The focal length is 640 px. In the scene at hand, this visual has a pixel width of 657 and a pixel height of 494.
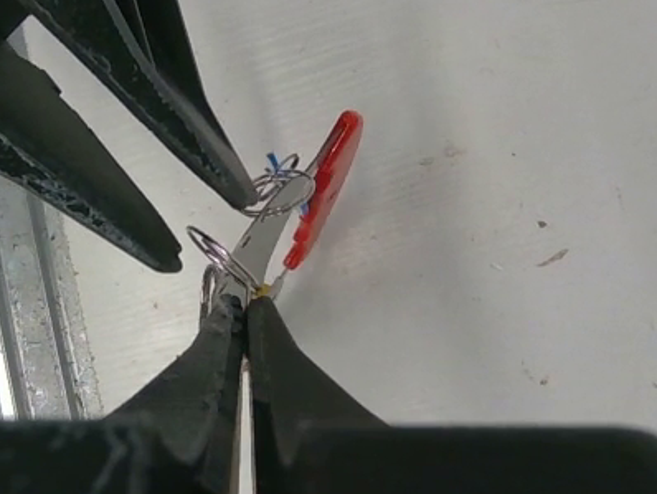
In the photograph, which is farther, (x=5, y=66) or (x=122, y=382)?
(x=122, y=382)

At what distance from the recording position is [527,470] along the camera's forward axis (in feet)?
0.11

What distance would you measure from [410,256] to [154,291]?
5.09 inches

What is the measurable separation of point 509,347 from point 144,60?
23.8 cm

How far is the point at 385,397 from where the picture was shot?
31.2 cm

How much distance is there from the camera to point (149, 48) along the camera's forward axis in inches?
5.55

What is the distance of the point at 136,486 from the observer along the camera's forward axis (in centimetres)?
3.2

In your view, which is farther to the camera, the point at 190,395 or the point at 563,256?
the point at 563,256

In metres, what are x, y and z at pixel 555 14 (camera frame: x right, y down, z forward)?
(0.107, -0.111, 0.316)

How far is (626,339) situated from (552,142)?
9.5 centimetres

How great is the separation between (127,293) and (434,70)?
0.19 m

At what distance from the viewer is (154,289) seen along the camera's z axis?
32.3 centimetres

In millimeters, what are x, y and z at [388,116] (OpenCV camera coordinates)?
(29, -64, 319)

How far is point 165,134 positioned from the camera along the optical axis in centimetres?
12.6

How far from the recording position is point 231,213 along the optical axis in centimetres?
32.2

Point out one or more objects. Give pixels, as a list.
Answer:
- silvery ring [213,251]

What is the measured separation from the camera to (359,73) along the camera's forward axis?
321 millimetres

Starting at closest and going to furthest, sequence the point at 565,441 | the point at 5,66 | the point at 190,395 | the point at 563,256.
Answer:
1. the point at 565,441
2. the point at 190,395
3. the point at 5,66
4. the point at 563,256
